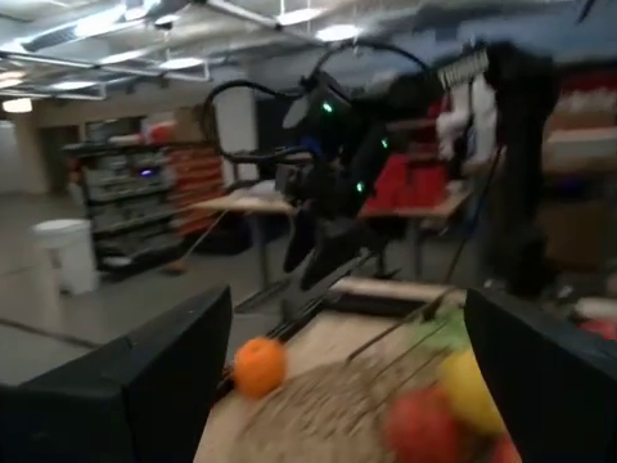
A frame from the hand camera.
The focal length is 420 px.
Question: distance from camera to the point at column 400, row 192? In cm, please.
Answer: 229.6 cm.

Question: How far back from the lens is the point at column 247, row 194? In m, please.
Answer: 3.110 m.

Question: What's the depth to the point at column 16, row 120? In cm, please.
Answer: 556.4 cm.

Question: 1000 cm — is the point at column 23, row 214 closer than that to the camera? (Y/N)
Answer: Y.

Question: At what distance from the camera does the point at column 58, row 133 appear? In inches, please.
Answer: 222.7 in.

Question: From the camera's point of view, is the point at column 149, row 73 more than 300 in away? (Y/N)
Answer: N.

